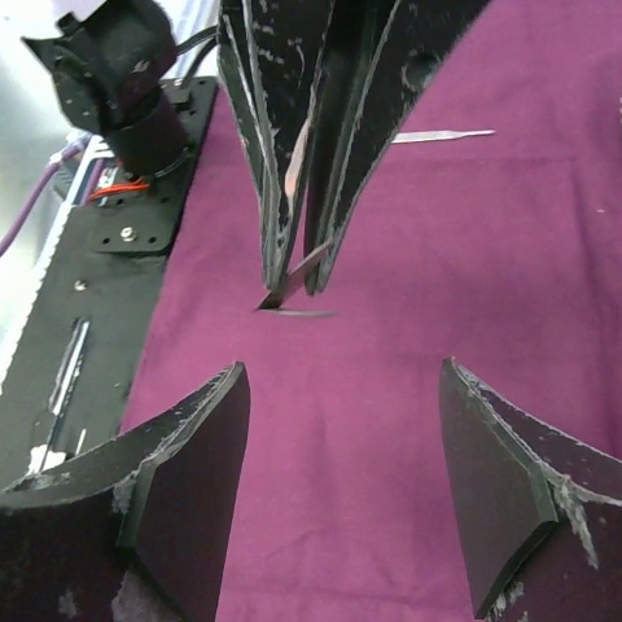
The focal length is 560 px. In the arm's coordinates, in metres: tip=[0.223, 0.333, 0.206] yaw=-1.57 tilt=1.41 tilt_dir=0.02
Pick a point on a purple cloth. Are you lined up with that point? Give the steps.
Purple cloth: at (490, 272)
Where the gripper would land if lowered straight down: (388, 511)
Offset right in the image ≈ 0.075 m
Offset up in the image ≈ 0.154 m
Image right, in the arm's axes = (cos(yaw), sin(yaw)) = (cos(-1.57), sin(-1.57)) = (0.001, -1.000)
Image up, in the arm's axes = (-sin(yaw), cos(yaw)) = (1.000, 0.001)
Move = offset right × image right + offset up × image up = 0.075 × (0.001, -1.000) + 0.154 × (1.000, 0.001) = (0.154, -0.075) m
New position = tip + move = (0.223, 0.333) + (0.154, -0.075) = (0.377, 0.258) m
Length of the move = √(0.154² + (-0.075)²) = 0.171 m
Lined up (within 0.02 m)? 0.171 ≥ 0.02, so no
